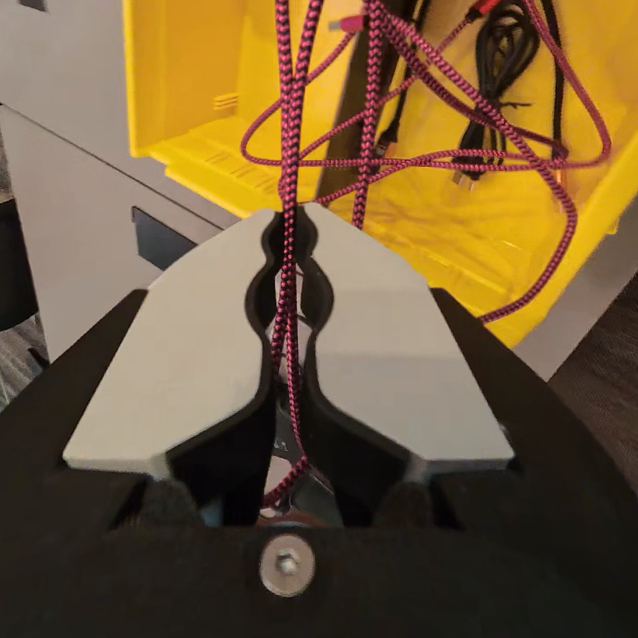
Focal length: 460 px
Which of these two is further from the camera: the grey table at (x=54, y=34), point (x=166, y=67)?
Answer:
the grey table at (x=54, y=34)
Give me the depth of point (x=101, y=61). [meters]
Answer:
roughly 0.415 m
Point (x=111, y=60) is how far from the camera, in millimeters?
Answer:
roughly 409 mm
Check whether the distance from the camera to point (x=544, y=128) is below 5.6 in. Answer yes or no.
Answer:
no
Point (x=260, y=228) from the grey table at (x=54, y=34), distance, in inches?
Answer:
roughly 19.8 in
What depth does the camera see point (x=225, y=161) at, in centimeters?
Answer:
roughly 31.9 cm
